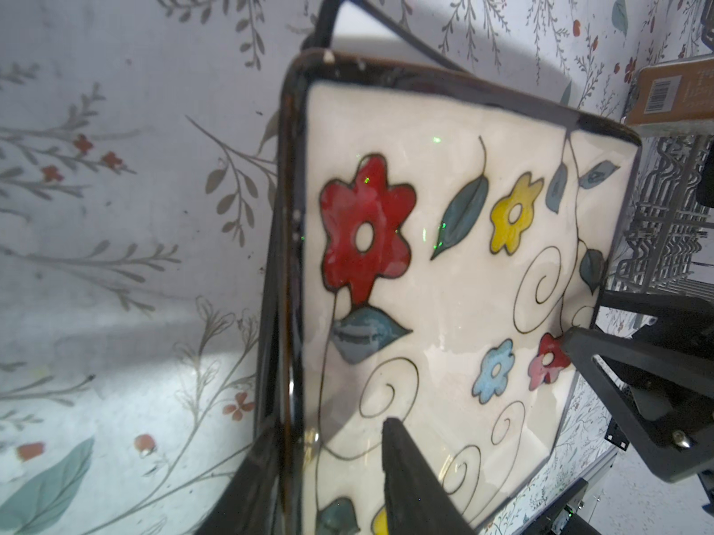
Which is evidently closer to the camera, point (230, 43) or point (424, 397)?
point (230, 43)

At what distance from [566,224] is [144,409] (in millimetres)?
201

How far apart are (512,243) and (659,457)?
0.466ft

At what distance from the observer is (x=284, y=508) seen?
2.87 inches

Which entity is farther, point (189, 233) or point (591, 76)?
point (591, 76)

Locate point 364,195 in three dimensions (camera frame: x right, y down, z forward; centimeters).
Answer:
(0.1, -1.8, 8.1)

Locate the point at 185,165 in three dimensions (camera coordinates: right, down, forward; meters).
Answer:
(-0.053, -0.029, 0.089)

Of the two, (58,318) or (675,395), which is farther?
(675,395)

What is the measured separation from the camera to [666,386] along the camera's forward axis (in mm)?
184

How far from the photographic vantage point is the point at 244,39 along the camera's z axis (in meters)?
0.09

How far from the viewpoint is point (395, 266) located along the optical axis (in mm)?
98

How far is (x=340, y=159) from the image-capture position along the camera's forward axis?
7.2 centimetres

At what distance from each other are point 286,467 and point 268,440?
0.047ft

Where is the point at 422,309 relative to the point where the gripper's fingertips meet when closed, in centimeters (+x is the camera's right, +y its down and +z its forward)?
(3.1, -3.6, 2.0)

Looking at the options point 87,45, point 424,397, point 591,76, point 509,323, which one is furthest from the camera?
point 591,76

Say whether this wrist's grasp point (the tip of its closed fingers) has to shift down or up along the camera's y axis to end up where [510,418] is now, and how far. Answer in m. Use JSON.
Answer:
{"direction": "down", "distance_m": 0.036}

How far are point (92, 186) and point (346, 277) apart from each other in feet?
0.24

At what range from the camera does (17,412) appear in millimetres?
80

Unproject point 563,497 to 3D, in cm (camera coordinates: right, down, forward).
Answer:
(32.0, 33.4, 49.1)

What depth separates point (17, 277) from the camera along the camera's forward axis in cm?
7.3

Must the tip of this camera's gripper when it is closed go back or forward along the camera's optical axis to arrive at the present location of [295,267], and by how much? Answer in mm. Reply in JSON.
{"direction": "back", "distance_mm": 22}

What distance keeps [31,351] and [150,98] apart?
0.07 meters

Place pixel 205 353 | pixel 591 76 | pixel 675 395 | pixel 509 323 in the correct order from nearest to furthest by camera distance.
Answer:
pixel 205 353 → pixel 509 323 → pixel 675 395 → pixel 591 76

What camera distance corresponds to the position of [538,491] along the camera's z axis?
0.41 meters

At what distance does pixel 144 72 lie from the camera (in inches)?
3.05

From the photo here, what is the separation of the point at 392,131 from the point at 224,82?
0.05 m

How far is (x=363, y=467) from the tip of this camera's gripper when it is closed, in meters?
0.03
